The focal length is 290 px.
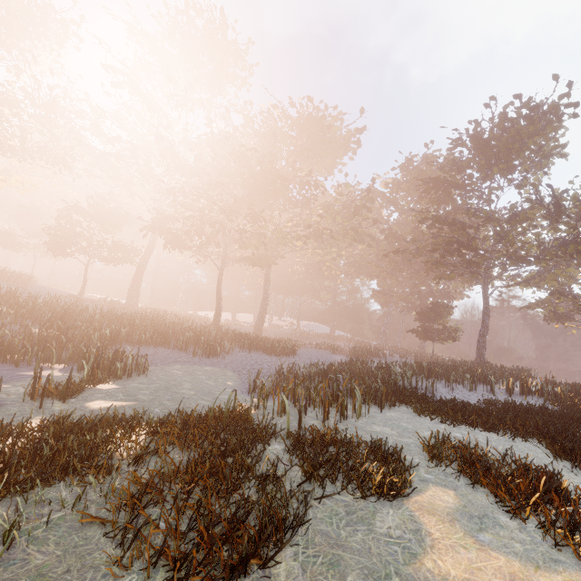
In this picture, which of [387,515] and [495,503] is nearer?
[387,515]

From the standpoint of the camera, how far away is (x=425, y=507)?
15.8 ft

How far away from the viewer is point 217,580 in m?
2.93

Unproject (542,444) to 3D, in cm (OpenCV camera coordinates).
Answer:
(732, 447, 845)

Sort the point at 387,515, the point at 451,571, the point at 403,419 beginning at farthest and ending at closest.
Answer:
the point at 403,419 > the point at 387,515 > the point at 451,571

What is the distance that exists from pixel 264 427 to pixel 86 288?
62410 millimetres

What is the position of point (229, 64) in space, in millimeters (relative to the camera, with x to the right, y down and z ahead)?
(-8470, -31309, 40156)

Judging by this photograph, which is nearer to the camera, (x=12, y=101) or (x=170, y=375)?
(x=170, y=375)

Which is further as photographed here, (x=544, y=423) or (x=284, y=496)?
(x=544, y=423)

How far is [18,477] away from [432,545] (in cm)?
628

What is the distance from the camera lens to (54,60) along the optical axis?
95.3ft

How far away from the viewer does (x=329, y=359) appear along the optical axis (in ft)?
95.0

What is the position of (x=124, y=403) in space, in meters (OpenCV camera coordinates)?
(-4.92, 3.36, 8.63)

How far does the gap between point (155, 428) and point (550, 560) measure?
7.09 meters

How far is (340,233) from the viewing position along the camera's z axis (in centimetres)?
4309

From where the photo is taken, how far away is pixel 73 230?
34.4 m

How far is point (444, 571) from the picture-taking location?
351cm

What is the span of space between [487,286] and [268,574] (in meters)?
34.9

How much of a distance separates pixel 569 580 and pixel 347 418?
5.92 metres

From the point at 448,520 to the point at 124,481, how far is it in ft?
17.1

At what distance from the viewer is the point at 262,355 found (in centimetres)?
2534

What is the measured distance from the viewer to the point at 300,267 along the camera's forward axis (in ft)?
221

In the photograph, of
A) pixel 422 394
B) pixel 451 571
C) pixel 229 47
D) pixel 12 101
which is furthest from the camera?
pixel 229 47
